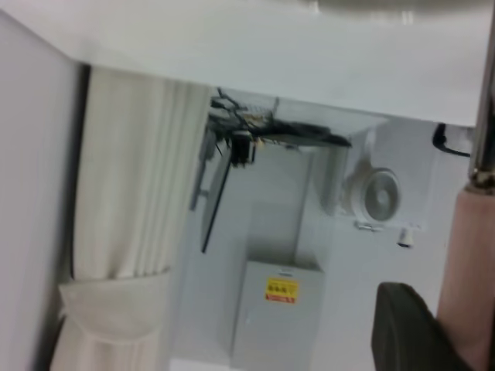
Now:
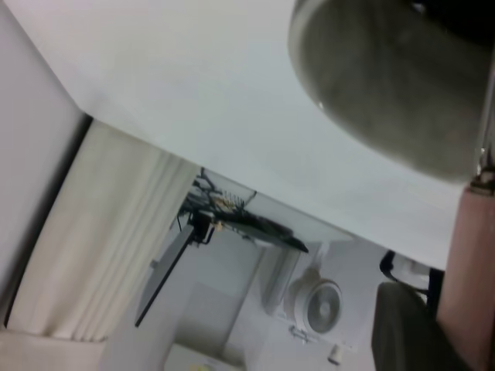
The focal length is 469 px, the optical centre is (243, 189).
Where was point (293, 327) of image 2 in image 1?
[356, 221]
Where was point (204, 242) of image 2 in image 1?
[249, 161]
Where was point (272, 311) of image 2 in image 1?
[333, 211]
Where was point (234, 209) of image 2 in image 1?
[265, 121]
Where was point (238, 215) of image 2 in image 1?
[271, 126]
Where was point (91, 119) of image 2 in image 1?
[89, 66]
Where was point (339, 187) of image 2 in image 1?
[342, 65]
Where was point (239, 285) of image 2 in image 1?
[295, 195]
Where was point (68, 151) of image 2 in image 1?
[77, 103]
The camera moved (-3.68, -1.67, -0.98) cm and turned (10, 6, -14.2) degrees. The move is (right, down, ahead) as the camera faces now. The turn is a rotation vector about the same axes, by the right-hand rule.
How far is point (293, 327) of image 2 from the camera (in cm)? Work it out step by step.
Match in image 1: (356, 221)
Lens distortion: small
With the camera's turn undone = (356, 221) rotated by (-10, -6, 14.2) degrees = (287, 324)
Disparity in x = 287 - 293 = -6 px, too small to triangulate
Estimated depth ≈ 283.1 cm
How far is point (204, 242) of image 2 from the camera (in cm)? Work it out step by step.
Match in image 1: (249, 161)
Lens distortion: small
With the camera's turn undone = (249, 161) rotated by (-10, -6, 14.2) degrees = (197, 239)
Disparity in x = 197 - 204 = -7 px, too small to triangulate
Estimated depth ≈ 221.7 cm
